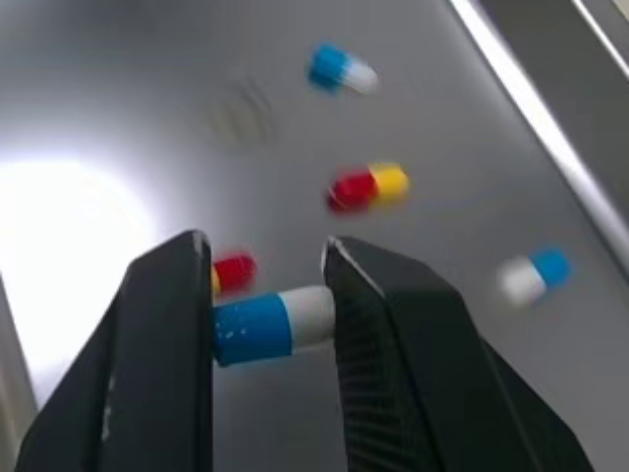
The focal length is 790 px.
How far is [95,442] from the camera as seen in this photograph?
6.3cm

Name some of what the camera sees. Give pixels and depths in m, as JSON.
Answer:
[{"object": "blue-white capsule", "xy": [272, 322], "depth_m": 0.093}]

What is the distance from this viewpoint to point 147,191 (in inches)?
7.65

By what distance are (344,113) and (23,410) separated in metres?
0.12

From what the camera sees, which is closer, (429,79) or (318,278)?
(318,278)

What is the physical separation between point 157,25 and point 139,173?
1.97 inches

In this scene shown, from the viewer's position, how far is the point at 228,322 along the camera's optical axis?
3.60 inches

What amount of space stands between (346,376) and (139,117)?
131mm

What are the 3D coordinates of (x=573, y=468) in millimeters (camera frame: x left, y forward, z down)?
(-21, 68, 19)

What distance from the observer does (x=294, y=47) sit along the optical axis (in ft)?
0.74

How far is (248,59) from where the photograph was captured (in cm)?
22.1

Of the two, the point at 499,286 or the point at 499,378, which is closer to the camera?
the point at 499,378

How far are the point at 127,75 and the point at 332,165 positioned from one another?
61 millimetres

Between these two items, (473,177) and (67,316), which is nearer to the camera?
(67,316)

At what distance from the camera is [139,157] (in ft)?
0.65

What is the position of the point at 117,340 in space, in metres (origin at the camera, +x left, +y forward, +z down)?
(0.019, 0.073, 0.010)

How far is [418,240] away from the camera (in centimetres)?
21.0

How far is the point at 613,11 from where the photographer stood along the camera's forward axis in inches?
9.00
